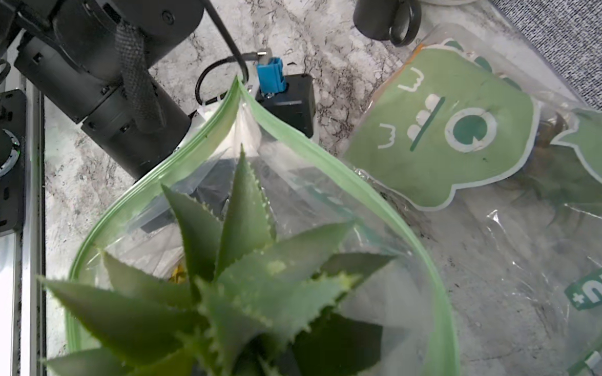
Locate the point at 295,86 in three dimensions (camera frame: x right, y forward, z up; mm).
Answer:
(-5, 200, 56)

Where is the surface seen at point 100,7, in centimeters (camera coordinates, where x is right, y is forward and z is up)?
(-9.1, 13.7, 7.6)

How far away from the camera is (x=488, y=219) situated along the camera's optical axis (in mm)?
444

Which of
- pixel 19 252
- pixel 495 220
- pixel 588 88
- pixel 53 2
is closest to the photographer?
pixel 53 2

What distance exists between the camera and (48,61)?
0.561ft

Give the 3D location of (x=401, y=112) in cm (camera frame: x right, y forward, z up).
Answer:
(10.2, 37.8, 7.5)

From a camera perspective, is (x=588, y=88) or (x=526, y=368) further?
(x=588, y=88)

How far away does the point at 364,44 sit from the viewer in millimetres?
537

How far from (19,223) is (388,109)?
1.420 ft

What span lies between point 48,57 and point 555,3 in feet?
2.208

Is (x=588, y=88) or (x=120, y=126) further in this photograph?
(x=588, y=88)

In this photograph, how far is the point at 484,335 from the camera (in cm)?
39.3

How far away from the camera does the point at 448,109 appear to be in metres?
0.374

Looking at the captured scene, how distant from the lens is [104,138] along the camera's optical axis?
7.91 inches

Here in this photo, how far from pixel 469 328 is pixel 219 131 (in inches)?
13.85

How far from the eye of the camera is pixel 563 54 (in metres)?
0.568

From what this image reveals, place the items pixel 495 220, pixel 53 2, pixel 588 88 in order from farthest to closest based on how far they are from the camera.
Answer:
pixel 588 88, pixel 495 220, pixel 53 2

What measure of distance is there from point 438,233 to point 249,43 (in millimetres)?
359

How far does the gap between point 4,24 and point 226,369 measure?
194 mm

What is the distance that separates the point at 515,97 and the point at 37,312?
1.726 ft

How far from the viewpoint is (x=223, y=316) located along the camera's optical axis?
0.069 m

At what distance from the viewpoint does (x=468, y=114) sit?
373mm

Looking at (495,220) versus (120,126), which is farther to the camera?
(495,220)
